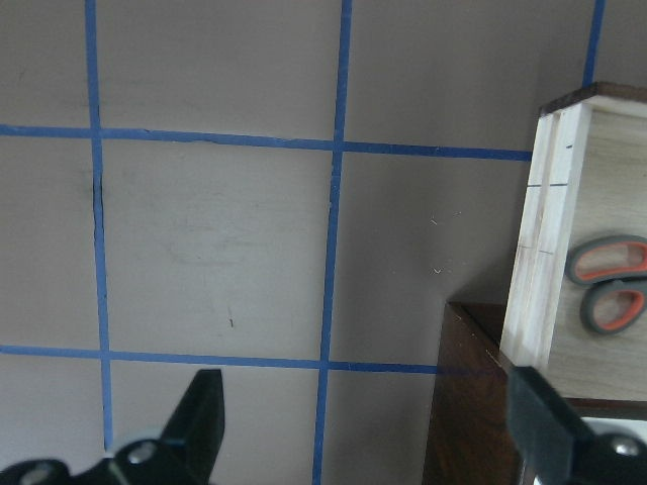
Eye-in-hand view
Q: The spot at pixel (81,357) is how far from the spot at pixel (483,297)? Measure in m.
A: 0.439 m
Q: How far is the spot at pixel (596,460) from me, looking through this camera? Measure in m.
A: 0.092 m
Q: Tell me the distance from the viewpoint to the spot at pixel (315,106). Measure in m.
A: 0.464 m
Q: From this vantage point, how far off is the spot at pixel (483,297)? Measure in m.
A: 0.501 m
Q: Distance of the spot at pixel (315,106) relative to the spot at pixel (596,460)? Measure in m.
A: 0.417 m
